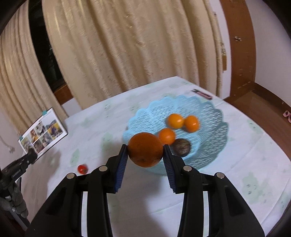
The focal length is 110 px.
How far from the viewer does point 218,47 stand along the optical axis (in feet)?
1.989

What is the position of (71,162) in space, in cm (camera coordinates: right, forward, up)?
(-23.1, 28.1, -13.4)

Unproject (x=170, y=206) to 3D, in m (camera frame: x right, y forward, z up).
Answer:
(0.043, 0.142, -0.145)

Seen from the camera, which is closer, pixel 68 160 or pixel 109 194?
pixel 109 194

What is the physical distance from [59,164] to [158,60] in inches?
32.70

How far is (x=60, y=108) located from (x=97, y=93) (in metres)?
0.319

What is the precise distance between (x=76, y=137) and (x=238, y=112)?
56.0 cm

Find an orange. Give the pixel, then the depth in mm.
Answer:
(145, 149), 107 mm

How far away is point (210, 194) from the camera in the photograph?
0.185 ft

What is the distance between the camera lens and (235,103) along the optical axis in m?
1.263

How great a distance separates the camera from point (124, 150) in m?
0.107

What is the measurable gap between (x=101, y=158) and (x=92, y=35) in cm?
70.6

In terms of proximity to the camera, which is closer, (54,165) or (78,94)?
(54,165)

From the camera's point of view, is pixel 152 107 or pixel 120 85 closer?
pixel 152 107

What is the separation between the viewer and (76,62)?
1.791 ft

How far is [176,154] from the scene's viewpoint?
0.202 m

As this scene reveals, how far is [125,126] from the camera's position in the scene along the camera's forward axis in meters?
0.345

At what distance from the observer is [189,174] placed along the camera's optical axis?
0.067 meters

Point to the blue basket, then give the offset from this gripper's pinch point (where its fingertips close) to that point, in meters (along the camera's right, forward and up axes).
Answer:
[205,109], offset (0.147, 0.112, 0.061)
